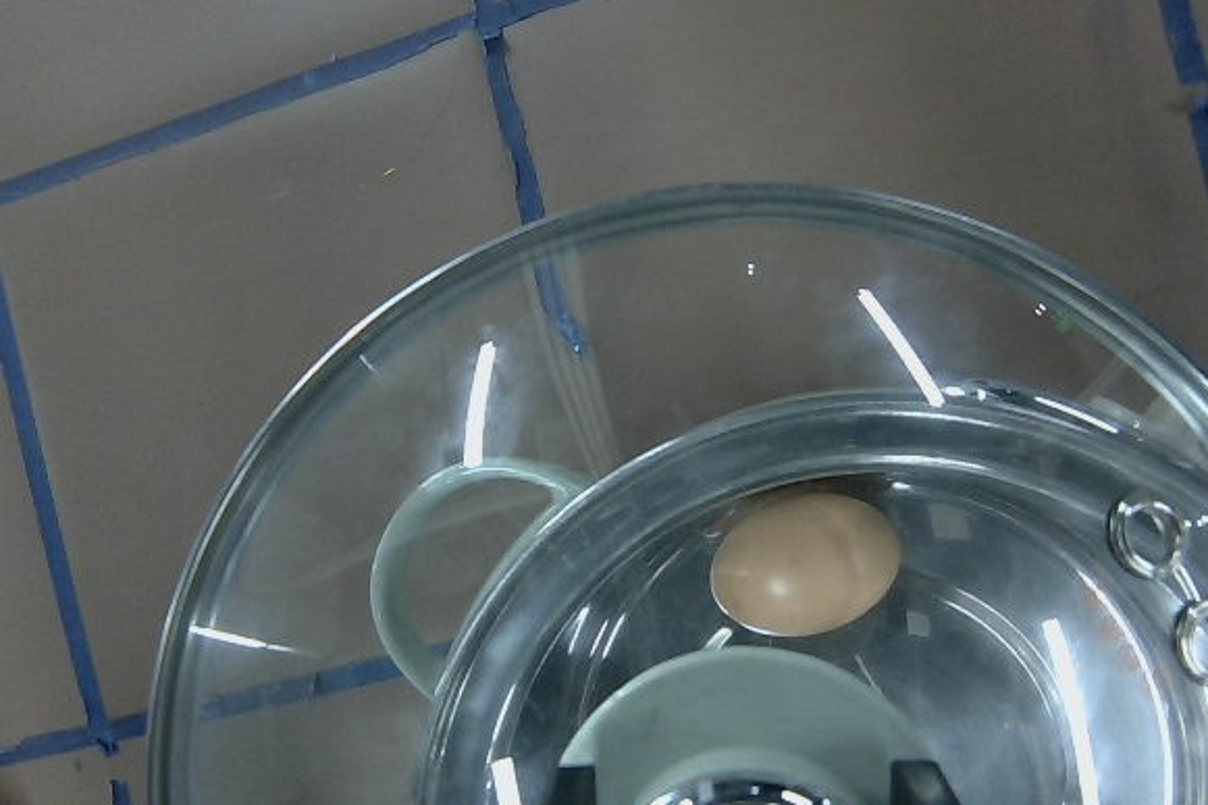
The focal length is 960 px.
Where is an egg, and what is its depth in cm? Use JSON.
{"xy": [811, 560], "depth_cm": 26.6}
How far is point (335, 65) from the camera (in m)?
0.385
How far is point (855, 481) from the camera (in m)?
0.250
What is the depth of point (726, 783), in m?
0.141
